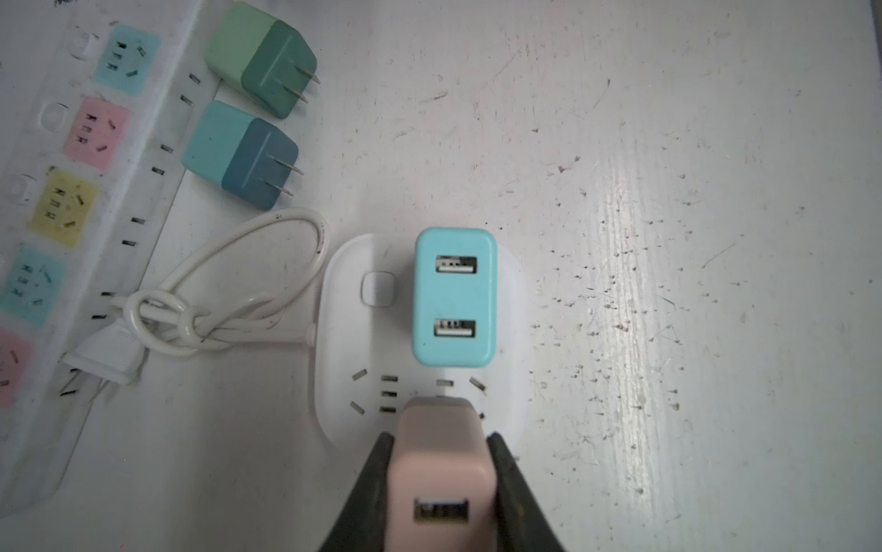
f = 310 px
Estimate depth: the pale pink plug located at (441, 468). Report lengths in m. I'd estimate 0.070 metres.
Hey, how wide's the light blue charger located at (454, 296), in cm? Probably around 2.6 centimetres.
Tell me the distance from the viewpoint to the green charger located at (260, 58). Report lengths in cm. About 16.8 centimetres from the camera.
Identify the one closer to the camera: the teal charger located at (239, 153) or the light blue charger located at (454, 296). The light blue charger sits closer.
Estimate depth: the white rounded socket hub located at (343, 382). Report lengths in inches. That's 5.6 inches.
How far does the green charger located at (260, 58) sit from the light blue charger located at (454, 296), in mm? About 170 millimetres apart.
